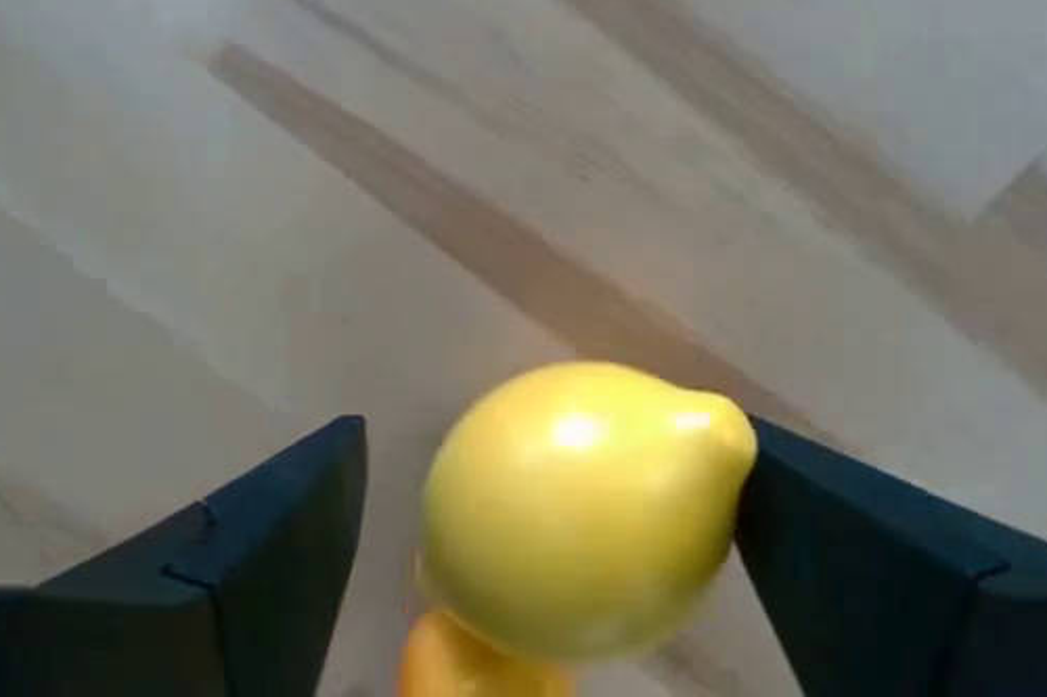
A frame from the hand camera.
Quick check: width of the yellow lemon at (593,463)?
Roughly 4.3 cm
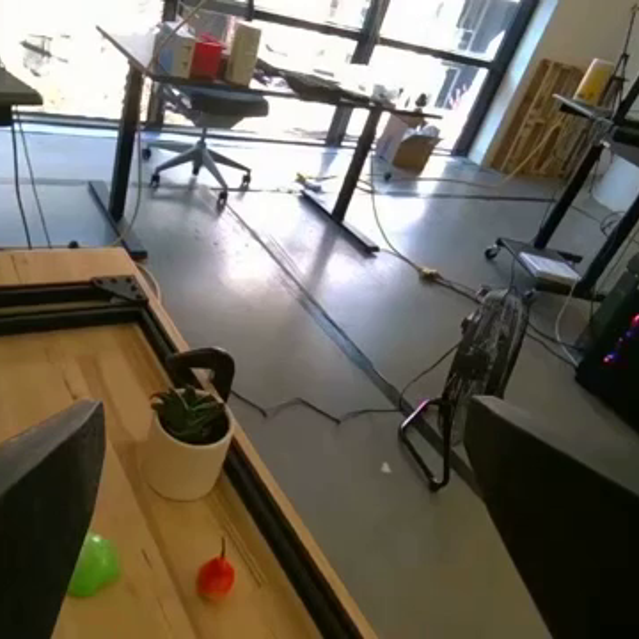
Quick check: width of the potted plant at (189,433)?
Roughly 7.1 cm
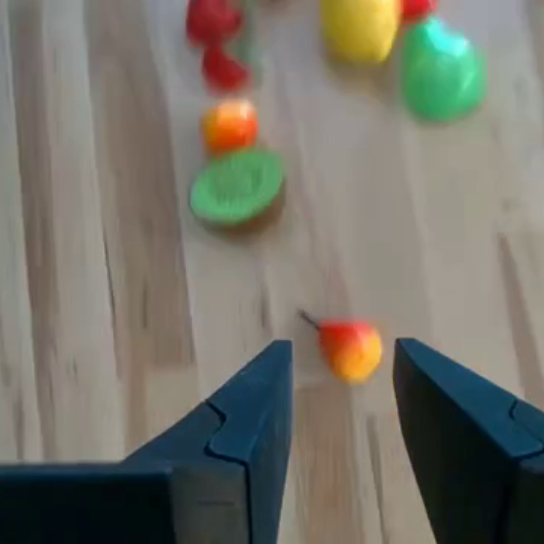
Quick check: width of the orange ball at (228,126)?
Roughly 3.0 cm
